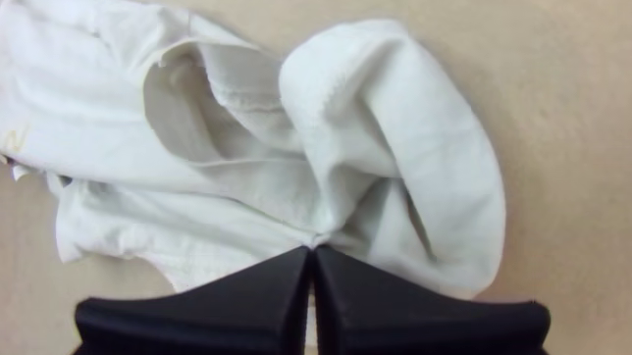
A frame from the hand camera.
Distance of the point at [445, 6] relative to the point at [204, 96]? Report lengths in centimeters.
11.8
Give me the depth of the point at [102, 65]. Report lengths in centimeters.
14.8
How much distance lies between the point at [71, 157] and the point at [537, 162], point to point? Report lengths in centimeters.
22.3
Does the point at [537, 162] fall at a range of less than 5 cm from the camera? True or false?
False.
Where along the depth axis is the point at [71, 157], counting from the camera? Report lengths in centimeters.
14.3
